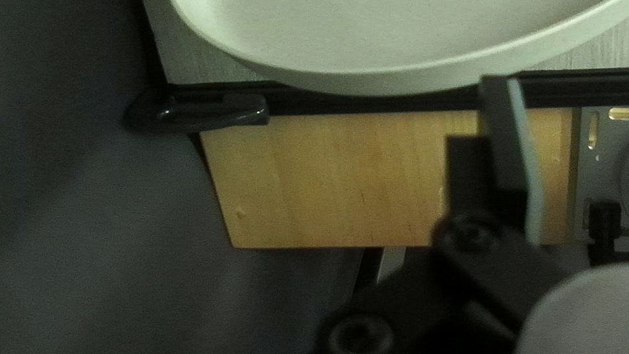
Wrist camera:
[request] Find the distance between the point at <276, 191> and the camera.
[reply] About 595 millimetres.
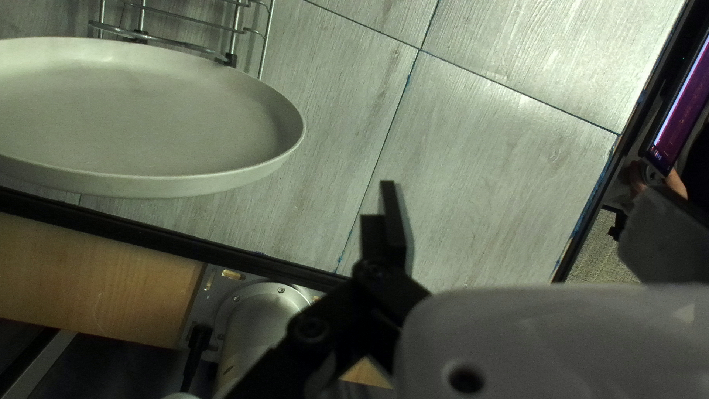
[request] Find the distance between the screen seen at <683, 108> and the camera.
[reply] About 528 millimetres.
